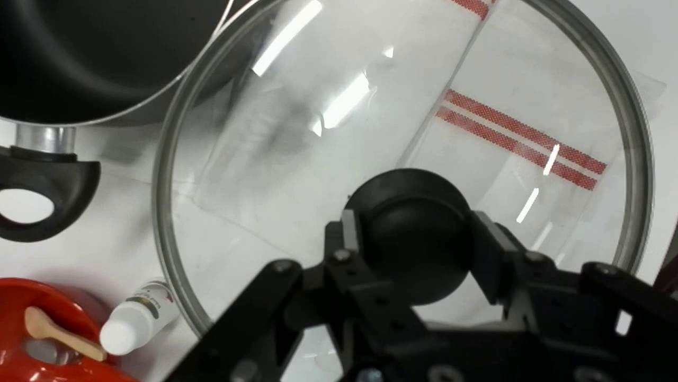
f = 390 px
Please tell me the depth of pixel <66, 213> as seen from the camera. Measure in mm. 246 millimetres
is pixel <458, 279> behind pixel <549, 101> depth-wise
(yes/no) no
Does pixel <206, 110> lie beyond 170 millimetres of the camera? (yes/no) yes
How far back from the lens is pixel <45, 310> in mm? 364 millimetres
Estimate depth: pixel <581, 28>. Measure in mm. 185 millimetres
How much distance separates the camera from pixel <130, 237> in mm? 363 millimetres
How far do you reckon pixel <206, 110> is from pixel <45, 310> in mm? 243 millimetres
